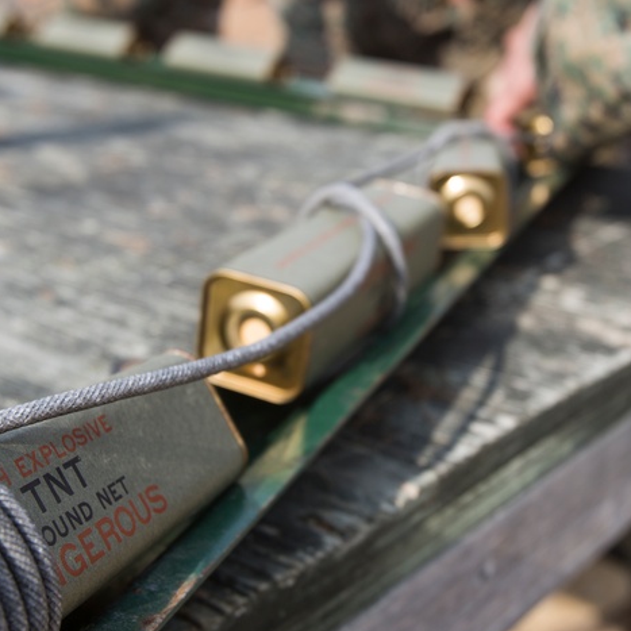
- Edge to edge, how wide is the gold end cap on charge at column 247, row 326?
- 4.5 centimetres.
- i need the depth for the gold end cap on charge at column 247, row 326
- 56.0 centimetres.
